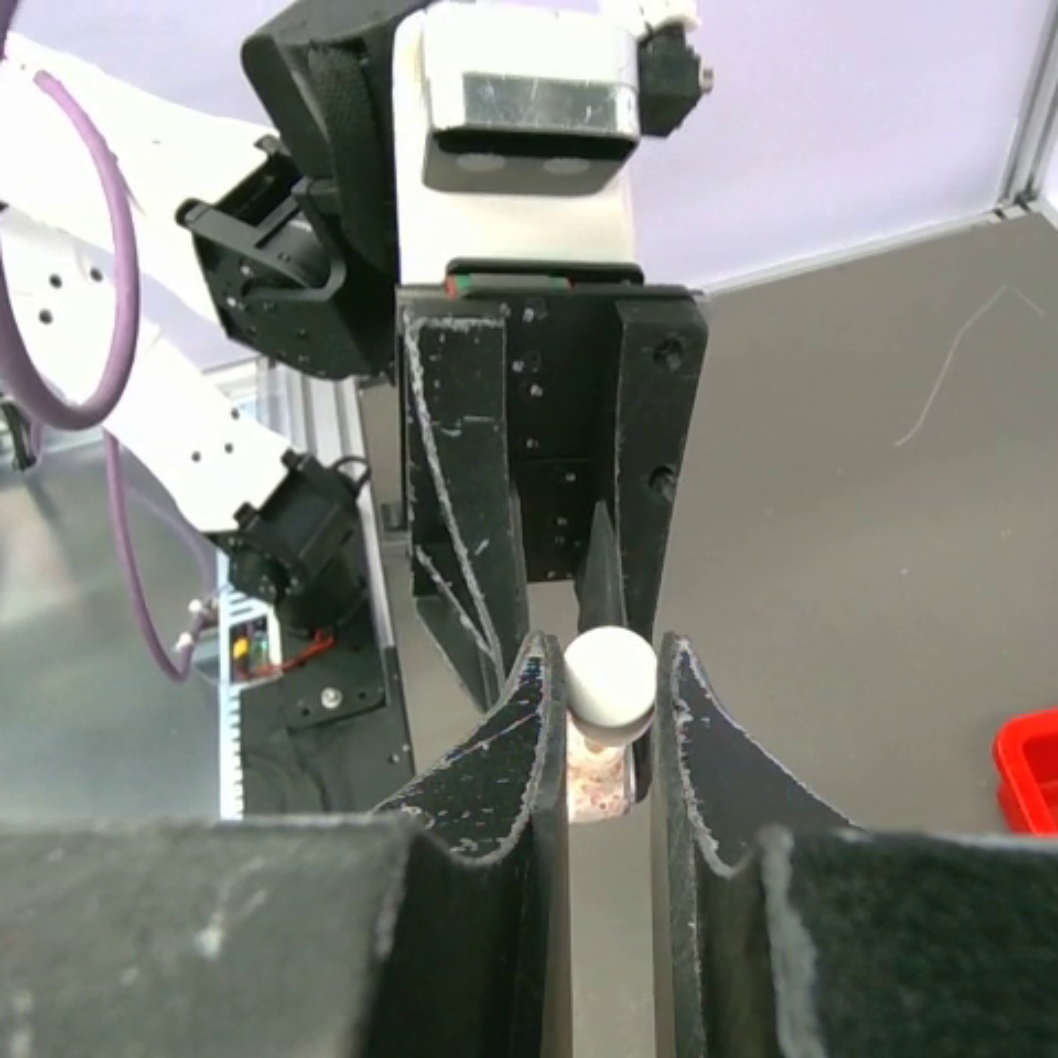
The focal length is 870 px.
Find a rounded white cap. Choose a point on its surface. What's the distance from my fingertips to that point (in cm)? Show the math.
Where the fingertips would meet: pixel (621, 653), depth ~ 14.9 cm
Rounded white cap: pixel (611, 662), depth ~ 13.0 cm
Forward = object depth - fingertip depth = 13.0 - 14.9 = -1.9 cm
Right of the fingertips ~ -0.1 cm
Down from the fingertips ~ -0.1 cm
Distance = sqrt(forward**2 + right**2 + down**2) = sqrt((-1.9)**2 + (-0.1)**2 + (-0.1)**2) = 1.9 cm
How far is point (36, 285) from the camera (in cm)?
42.2
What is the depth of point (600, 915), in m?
0.078
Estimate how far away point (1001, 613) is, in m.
0.620
